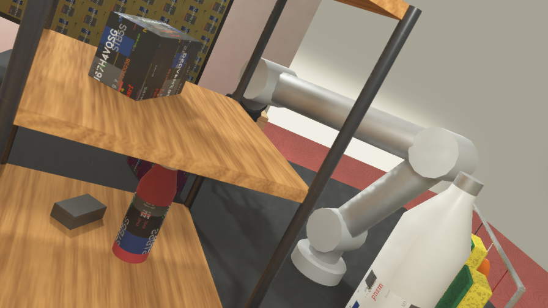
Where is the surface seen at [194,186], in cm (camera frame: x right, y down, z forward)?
(-13.8, 5.6, 77.8)

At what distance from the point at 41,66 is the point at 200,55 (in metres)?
0.674

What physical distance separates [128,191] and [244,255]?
23.1cm

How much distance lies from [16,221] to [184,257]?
0.728 ft

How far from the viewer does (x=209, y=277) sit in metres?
0.630

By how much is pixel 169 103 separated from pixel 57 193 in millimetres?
246

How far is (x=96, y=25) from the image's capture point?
105.6 centimetres

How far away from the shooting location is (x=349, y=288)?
826mm

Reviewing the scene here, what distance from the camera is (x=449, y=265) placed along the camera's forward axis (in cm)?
50.1

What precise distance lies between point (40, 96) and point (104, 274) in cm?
25.0

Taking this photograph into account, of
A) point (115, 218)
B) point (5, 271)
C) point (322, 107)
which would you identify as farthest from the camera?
point (322, 107)

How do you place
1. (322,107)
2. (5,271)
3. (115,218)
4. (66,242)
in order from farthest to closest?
(322,107) > (115,218) > (66,242) > (5,271)

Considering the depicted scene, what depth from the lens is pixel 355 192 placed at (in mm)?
1440

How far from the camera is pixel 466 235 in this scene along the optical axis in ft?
1.658

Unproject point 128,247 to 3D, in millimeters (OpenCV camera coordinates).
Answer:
(-186, 120, 571)

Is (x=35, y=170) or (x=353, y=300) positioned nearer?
(x=353, y=300)

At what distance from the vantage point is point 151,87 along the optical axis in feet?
1.669

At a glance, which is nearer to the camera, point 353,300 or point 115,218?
point 353,300

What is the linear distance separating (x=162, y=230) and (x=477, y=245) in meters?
0.505

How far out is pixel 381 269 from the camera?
53.6cm

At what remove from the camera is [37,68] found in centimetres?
44.2

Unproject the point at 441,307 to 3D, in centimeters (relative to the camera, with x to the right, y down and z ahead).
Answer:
(25.4, 23.4, 67.7)

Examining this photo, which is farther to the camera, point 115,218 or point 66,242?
point 115,218
